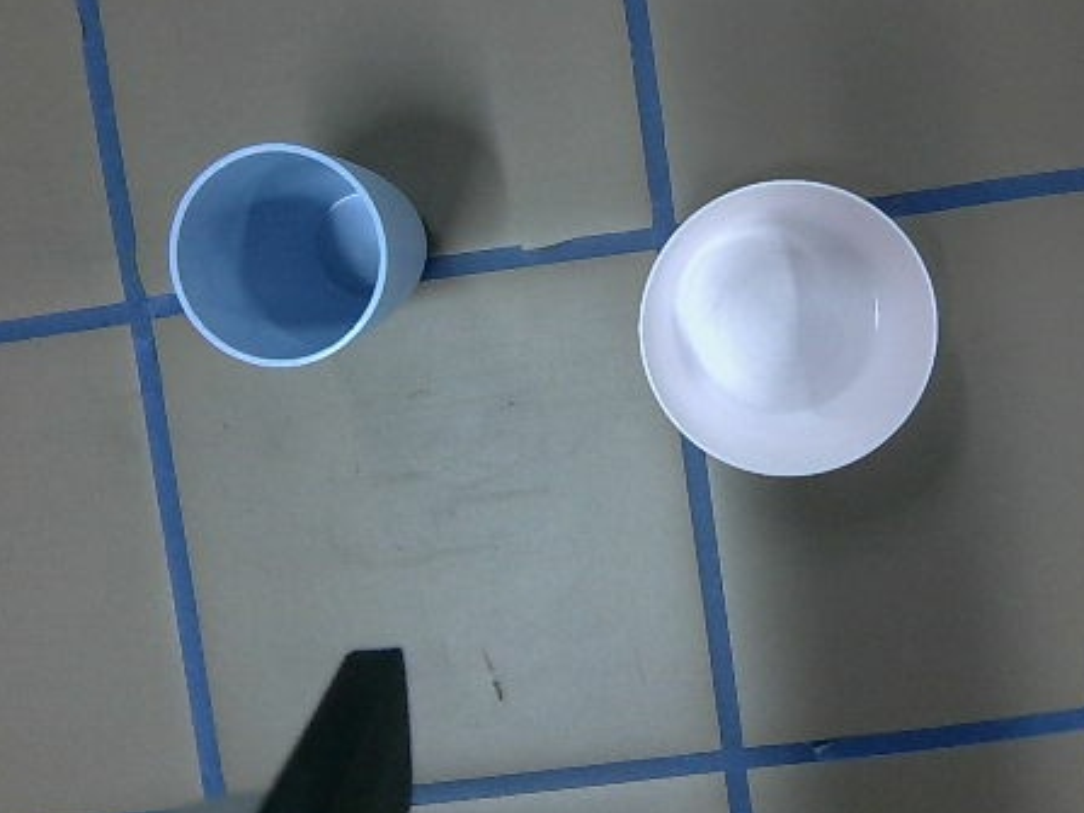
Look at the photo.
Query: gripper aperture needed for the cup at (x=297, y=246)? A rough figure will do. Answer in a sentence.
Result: The width across the cup at (x=297, y=246) works out to 84 millimeters.
